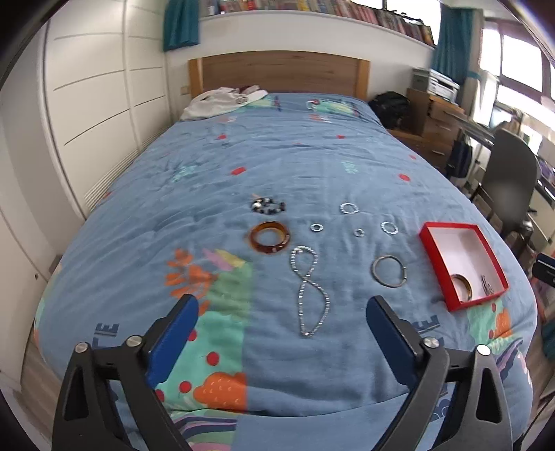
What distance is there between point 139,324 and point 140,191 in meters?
0.44

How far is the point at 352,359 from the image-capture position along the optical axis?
250 millimetres

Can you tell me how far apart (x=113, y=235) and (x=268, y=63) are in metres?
1.72

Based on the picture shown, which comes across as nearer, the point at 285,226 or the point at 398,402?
the point at 398,402

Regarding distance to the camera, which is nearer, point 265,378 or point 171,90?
point 265,378

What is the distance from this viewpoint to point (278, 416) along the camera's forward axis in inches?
7.71

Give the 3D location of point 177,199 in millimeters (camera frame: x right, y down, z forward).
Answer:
(-268, -95, 498)

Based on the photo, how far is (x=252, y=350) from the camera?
0.858 ft

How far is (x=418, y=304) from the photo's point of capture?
301 millimetres

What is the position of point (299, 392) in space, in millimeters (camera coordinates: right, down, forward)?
(23, 200, 220)

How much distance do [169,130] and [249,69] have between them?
0.91 metres

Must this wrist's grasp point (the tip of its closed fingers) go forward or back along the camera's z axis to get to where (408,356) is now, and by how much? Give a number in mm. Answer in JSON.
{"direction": "back", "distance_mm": 68}

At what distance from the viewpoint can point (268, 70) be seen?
1.37 metres

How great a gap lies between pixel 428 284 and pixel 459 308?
84mm

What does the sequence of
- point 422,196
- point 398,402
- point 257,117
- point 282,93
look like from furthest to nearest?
point 282,93
point 257,117
point 422,196
point 398,402

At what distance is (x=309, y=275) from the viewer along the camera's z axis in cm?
35.3

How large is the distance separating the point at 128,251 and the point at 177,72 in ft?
6.18

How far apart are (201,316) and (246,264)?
11.9 centimetres

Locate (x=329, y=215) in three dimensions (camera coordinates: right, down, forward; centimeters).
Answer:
(10.5, -4.6, 45.8)

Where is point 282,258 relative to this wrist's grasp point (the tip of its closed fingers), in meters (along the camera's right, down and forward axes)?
(0.002, 0.004, 0.246)

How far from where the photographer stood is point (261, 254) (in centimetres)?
38.2

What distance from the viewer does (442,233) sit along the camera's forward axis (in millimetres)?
413

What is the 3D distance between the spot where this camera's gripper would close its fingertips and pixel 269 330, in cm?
18.4

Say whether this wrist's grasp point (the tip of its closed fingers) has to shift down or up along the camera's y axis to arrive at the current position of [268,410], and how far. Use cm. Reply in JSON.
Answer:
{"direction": "down", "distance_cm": 17.8}

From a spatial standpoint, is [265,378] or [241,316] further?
[241,316]

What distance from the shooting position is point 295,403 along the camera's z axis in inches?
8.12

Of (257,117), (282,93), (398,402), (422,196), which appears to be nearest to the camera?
(398,402)
